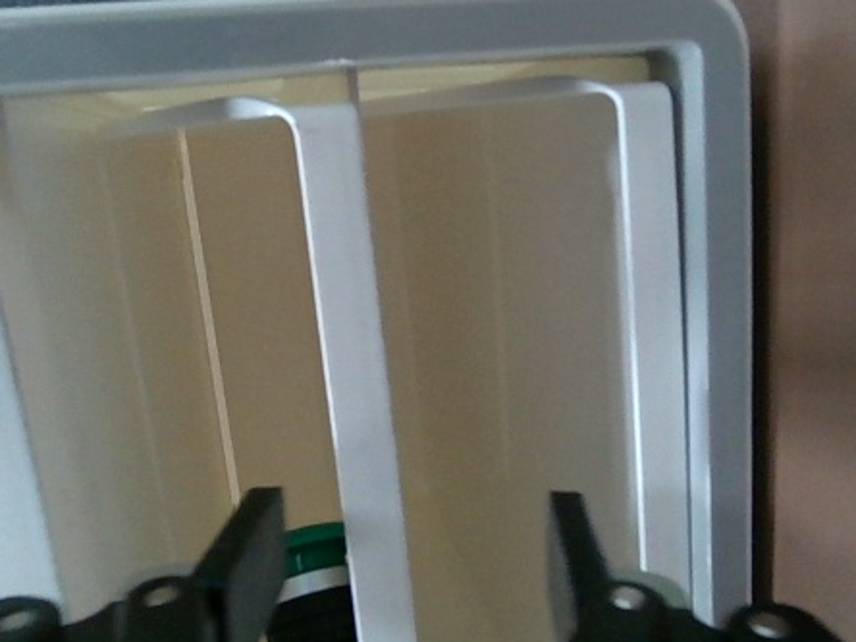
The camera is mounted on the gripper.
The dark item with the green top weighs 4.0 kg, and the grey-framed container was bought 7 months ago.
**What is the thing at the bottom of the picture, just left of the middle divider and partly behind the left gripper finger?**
It is a dark object with a green top and a white band, perhaps a capped bottle or jar.

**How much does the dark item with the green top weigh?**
The dark item with the green top weighs 4.0 kg.

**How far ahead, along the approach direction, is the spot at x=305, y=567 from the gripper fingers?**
Approx. 4.4 cm.

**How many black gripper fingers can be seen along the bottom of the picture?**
Two fingers

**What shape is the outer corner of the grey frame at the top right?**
The outer corner is rounded.

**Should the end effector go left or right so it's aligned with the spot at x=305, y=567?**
Should be left.

